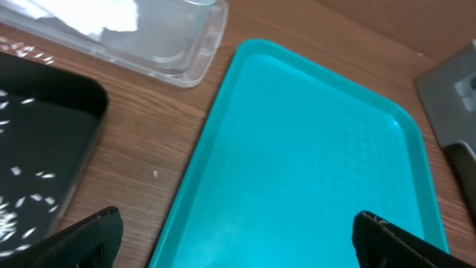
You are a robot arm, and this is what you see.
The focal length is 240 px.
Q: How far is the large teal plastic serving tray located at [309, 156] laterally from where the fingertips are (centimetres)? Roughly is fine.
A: 8 centimetres right
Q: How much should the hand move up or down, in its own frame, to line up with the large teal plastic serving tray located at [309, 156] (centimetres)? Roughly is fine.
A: 8 centimetres down
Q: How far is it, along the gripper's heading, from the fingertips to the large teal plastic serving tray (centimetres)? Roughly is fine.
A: 17 centimetres
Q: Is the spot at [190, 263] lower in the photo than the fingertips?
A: yes
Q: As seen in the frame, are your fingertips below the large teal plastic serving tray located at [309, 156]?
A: yes
